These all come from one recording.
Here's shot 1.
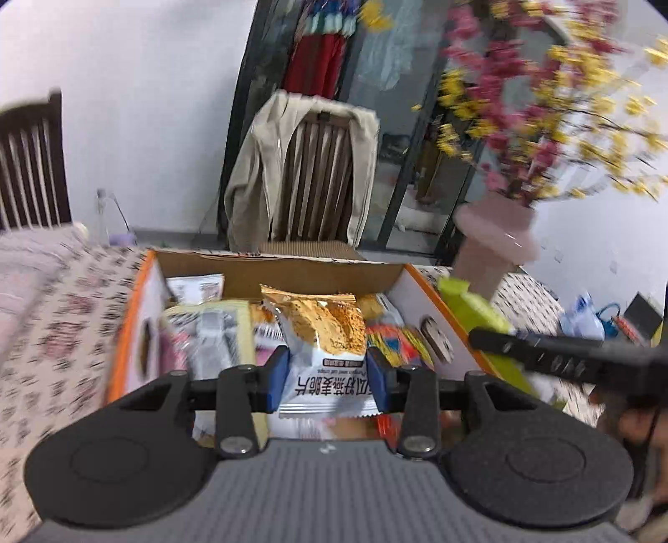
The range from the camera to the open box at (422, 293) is 14.9 inches.
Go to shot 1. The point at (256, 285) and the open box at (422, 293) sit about 8.0 inches from each other.
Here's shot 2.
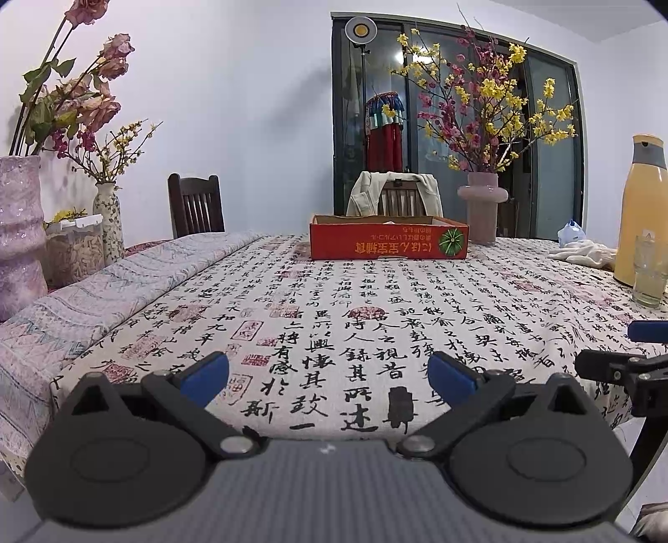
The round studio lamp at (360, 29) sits 54.9 inches from the camera.
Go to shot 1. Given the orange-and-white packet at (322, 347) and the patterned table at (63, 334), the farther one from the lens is the patterned table.
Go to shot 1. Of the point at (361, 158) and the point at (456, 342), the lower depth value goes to the point at (456, 342).
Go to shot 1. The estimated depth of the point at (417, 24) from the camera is 65.9 inches.
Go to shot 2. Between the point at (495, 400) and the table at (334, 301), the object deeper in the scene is the table at (334, 301).
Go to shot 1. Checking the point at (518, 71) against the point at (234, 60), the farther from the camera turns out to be the point at (234, 60).
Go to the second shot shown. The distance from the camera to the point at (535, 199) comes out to 85.7 inches.
